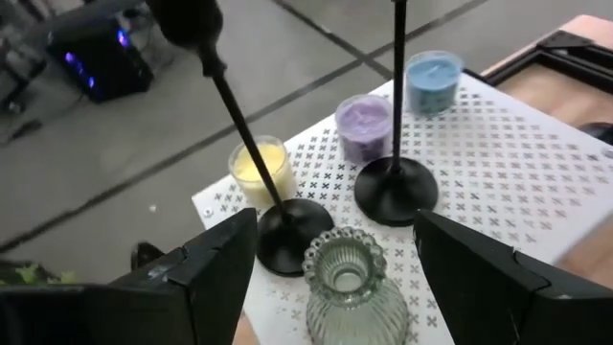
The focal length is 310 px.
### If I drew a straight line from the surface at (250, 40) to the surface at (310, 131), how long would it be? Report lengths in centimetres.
261 cm

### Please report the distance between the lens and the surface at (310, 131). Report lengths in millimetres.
332 mm

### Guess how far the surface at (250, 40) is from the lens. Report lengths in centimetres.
264 cm

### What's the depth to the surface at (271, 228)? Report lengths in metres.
0.25 m

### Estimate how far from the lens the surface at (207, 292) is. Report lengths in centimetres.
7 cm

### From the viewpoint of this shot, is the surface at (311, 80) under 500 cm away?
yes

